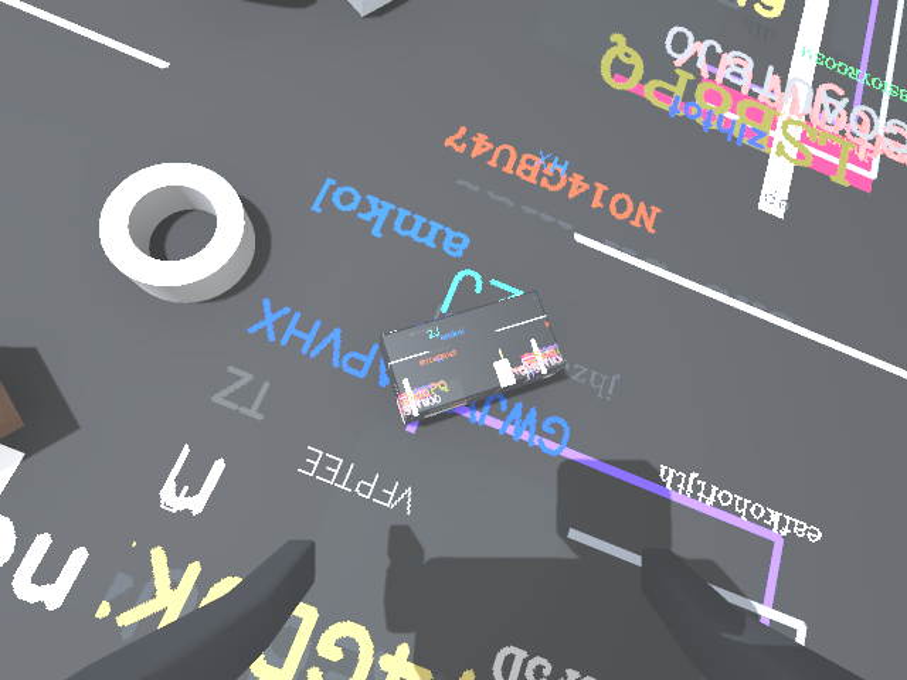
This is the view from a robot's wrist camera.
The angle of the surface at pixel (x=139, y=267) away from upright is 90 degrees.
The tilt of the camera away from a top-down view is 17 degrees.
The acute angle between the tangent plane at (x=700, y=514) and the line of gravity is 90 degrees.
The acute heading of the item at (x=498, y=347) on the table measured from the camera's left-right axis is 19 degrees.
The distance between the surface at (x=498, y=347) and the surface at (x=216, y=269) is 4 inches.
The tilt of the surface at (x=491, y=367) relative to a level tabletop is 0 degrees.
